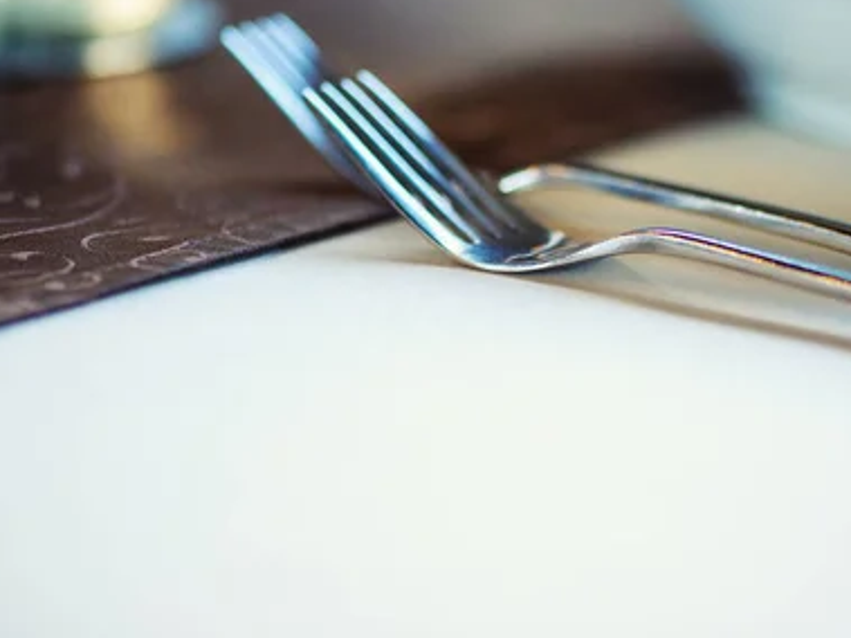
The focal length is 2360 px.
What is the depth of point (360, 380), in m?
0.363
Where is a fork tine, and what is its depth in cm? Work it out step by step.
Location: (443, 156)
Edge pixels: (355, 75), (540, 232)
Span in the image = sqrt((540 - 355)**2 + (232 - 75)**2) = 243 px
Actual span ~ 4.4 cm
Depth = focal length * actual span / span in the image = 2360 * 4.4 / 243 = 42.7 cm
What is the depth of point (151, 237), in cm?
40.6
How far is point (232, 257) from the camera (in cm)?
40.1
